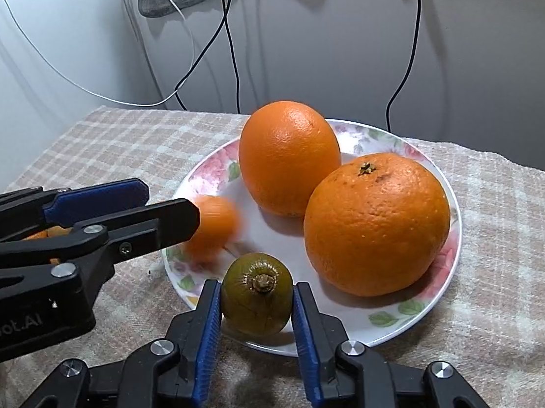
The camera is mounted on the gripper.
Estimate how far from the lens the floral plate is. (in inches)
4.9 inches
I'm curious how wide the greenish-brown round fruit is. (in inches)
1.1 inches
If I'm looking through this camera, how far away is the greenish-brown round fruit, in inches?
4.2 inches
